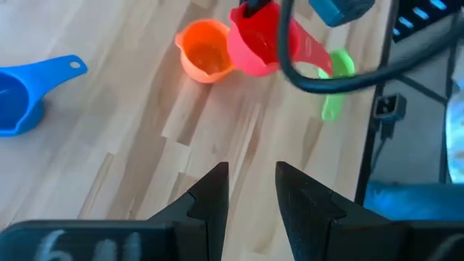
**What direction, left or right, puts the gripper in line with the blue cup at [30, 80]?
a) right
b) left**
b

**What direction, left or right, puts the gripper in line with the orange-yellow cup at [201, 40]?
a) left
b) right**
a

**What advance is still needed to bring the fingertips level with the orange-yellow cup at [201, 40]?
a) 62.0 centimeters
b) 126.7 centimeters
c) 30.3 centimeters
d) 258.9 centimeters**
c

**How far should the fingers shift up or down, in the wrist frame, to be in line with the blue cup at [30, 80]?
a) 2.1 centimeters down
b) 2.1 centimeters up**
b

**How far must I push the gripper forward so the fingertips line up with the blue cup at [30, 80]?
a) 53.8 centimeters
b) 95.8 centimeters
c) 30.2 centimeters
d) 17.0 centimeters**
d

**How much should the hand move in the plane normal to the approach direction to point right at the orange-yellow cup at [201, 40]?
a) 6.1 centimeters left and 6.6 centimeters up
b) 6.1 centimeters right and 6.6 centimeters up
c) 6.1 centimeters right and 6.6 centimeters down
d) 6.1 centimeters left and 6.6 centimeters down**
a

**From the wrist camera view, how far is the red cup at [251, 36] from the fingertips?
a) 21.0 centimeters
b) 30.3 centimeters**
a

